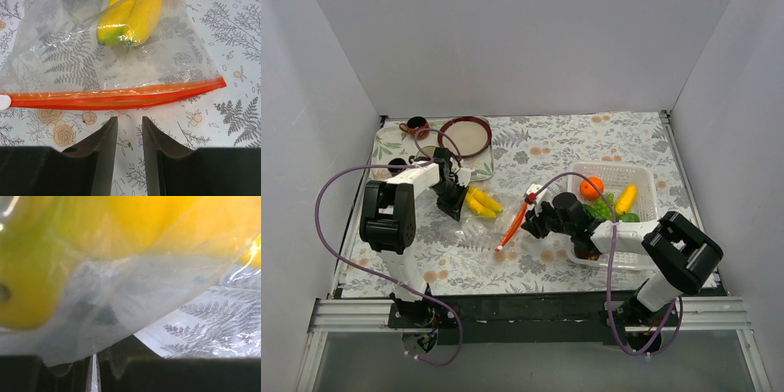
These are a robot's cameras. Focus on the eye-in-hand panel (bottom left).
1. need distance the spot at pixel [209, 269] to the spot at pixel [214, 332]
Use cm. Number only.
6.6
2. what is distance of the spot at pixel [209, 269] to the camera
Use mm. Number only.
148
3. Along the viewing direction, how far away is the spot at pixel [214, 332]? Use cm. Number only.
20.2
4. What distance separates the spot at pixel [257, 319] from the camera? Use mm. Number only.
204
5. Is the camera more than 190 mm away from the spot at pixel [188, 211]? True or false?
false
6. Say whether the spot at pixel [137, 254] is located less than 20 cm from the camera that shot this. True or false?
true
